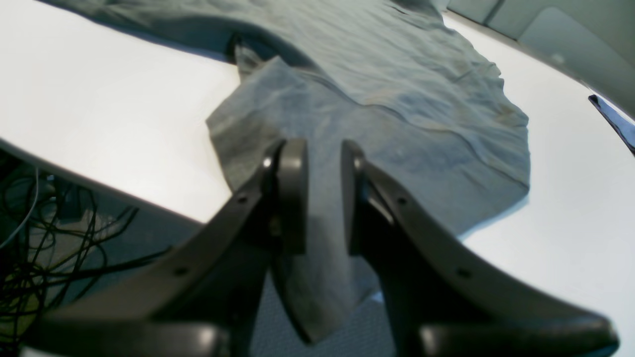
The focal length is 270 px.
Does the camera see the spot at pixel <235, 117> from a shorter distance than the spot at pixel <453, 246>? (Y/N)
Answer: N
